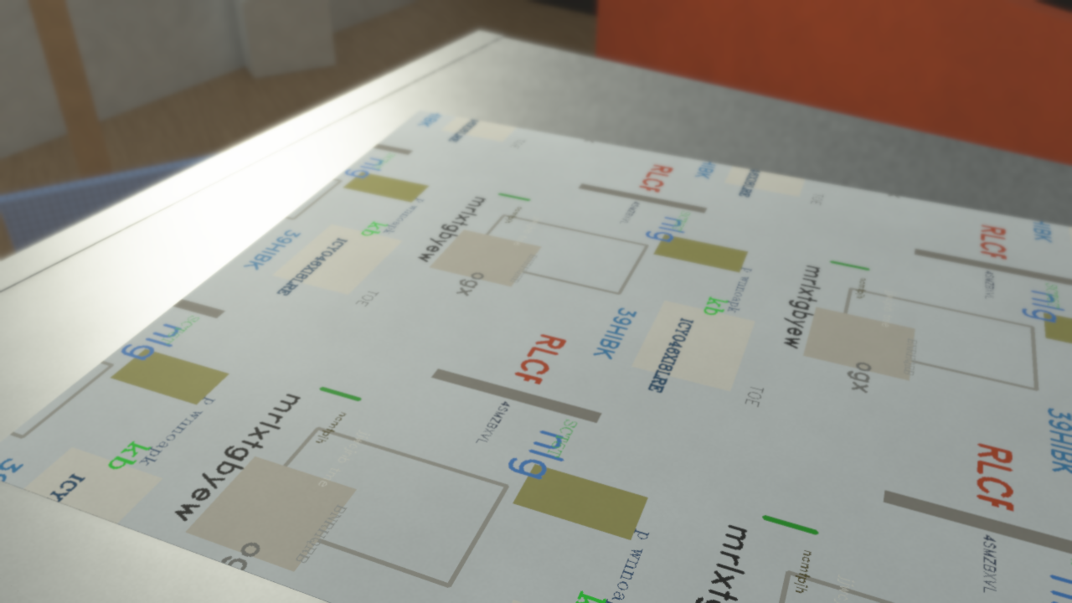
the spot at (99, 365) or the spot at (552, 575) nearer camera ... The spot at (552, 575)
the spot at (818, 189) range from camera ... 12.3 inches
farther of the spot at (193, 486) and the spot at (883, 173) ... The spot at (883, 173)
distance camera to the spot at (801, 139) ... 13.6 inches
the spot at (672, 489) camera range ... 7.8 inches
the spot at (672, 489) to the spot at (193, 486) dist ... 4.0 inches
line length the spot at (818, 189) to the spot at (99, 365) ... 8.9 inches
